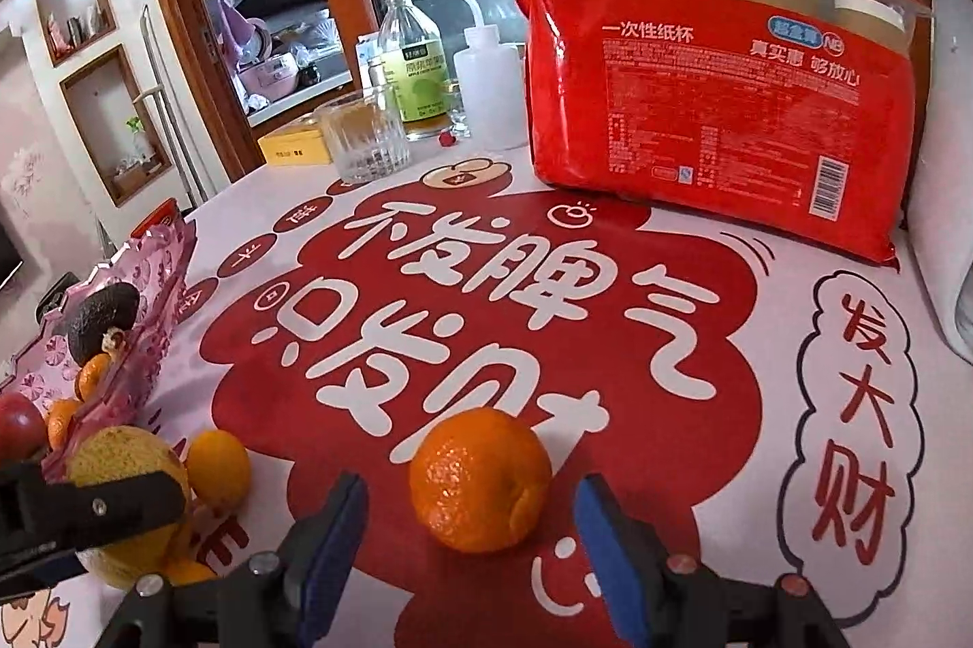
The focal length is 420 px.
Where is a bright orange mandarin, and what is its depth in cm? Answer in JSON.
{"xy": [481, 479], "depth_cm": 11.2}
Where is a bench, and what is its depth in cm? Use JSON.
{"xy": [607, 231], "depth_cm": 24.5}
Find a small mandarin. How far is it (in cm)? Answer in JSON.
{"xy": [220, 467], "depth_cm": 14.9}
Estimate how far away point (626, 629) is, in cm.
7.0
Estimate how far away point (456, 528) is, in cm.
11.2
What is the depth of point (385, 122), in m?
0.349
